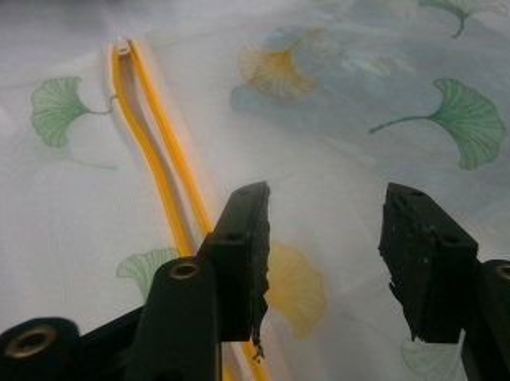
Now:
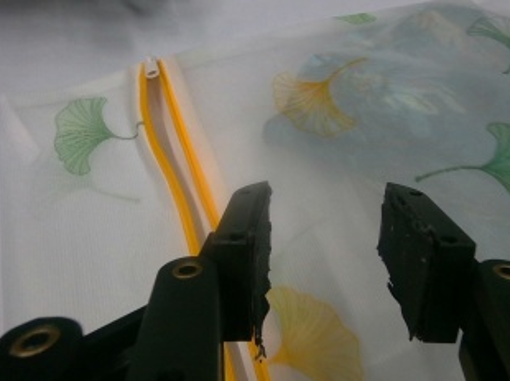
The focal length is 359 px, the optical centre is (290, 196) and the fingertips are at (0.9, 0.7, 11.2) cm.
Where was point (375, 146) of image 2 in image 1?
[334, 106]
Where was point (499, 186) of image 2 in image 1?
[444, 132]
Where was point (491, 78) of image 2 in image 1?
[439, 42]
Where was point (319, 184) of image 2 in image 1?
[285, 143]
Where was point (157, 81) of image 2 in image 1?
[129, 59]
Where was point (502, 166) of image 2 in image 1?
[447, 115]
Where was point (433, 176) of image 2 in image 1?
[385, 127]
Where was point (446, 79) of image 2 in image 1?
[399, 44]
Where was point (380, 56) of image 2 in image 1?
[338, 27]
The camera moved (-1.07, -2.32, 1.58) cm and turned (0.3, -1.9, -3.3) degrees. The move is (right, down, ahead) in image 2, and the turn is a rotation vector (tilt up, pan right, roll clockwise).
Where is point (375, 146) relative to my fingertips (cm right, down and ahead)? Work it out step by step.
In image 1: (334, 106)
Lens distortion: small
Without the rotation = (334, 106) rotated by (-0.3, 1.9, 3.3) degrees = (351, 111)
Parallax in y = 111 - 146 = -35 px
Pixels from centre = 111 - 196 = -85 px
Depth = (focal length · move down - pixels from centre · move ahead) / parallax = (359 · (-2.32) - (-85) · 1.58) / (-35) = (-832.88 - (-134.3)) / (-35) = -698.58 / (-35) = 20.0 cm
Right of the camera = (x - centre x) · depth / focal length = (375 - 290) · 20.0 / 359 = 4.7 cm
Down from the camera = (y - centre y) · depth / focal length = (146 - 196) · 20.0 / 359 = -2.8 cm
Offset = (right, down, depth) - fingertips = (4.7, -2.8, 20.0) - (0.9, 0.7, 11.2) = (3.8, -3.5, 8.8) cm
Is that point where the fingertips would close? no
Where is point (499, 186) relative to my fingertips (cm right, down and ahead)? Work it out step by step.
In image 1: (444, 132)
Lens distortion: small
Without the rotation = (444, 132) rotated by (-0.3, 1.9, 3.3) degrees = (462, 142)
Parallax in y = 142 - 186 = -44 px
Pixels from centre = 142 - 196 = -54 px
Depth = (focal length · move down - pixels from centre · move ahead) / parallax = (359 · (-2.32) - (-54) · 1.58) / (-44) = (-832.88 - (-85.32)) / (-44) = -747.56 / (-44) = 17.0 cm
Right of the camera = (x - centre x) · depth / focal length = (499 - 290) · 17.0 / 359 = 9.9 cm
Down from the camera = (y - centre y) · depth / focal length = (186 - 196) · 17.0 / 359 = -0.5 cm
Offset = (right, down, depth) - fingertips = (9.9, -0.5, 17.0) - (0.9, 0.7, 11.2) = (9.0, -1.2, 5.8) cm
Is that point where the fingertips would close? no
